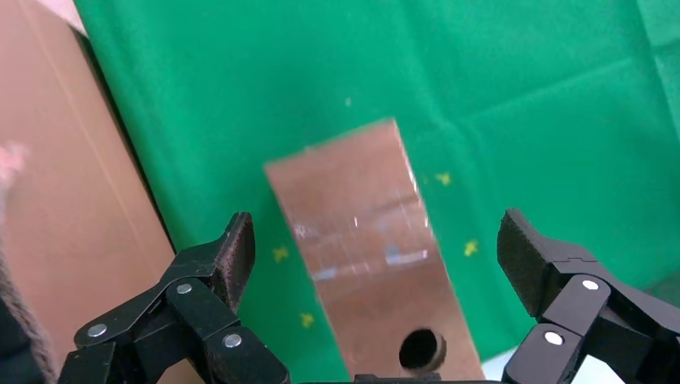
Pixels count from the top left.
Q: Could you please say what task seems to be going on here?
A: Positioning the gripper around a brown piece, perhaps to grasp it
Q: In terms of depth, which comes first from the camera: the spot at pixel column 299, row 206 or the spot at pixel column 342, row 130? Reply in plain English.
A: Going with the spot at pixel column 299, row 206.
Q: If I'm looking through this camera, how far away is the box at column 364, row 232 in meters? Roughly is fine. Reply in plain English.
A: Depth: 0.13 meters.
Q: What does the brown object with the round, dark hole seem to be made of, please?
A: Cardboard
Q: What's the camera-distance offset of the spot at pixel column 471, row 241 beyond the spot at pixel column 225, row 362 in meters? Roughly is fine. Reply in plain English.
A: About 0.31 meters further away.
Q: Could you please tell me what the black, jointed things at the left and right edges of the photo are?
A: Robot gripper fingers
